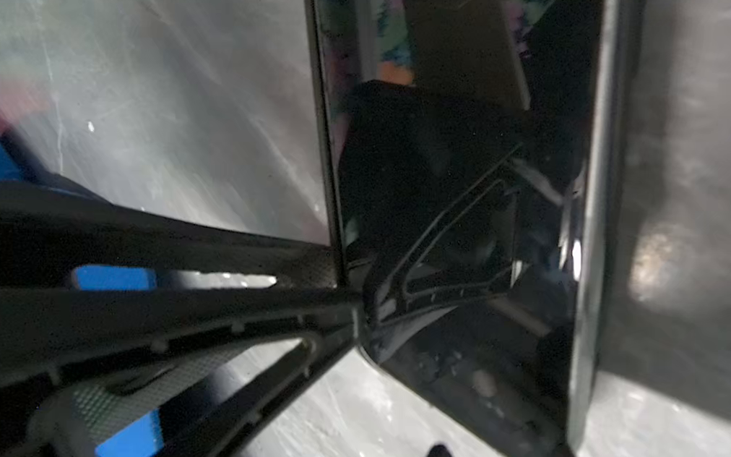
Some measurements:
### Find the distance between the spot at <22, 64> and the spot at <57, 113>. Give it in centimeters. Leave out the unit.
2.9

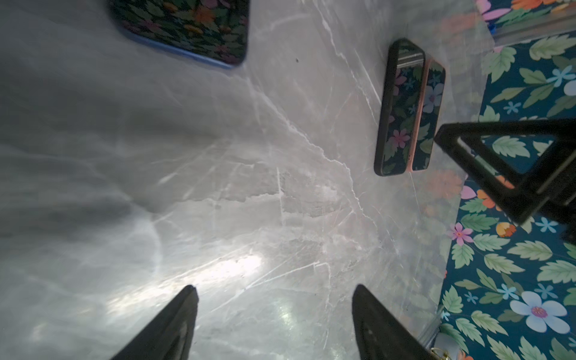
### Find the distance between the spot at <235, 21> and the spot at <123, 336>. Give it in centimeters. Leave out the unit.
19.0

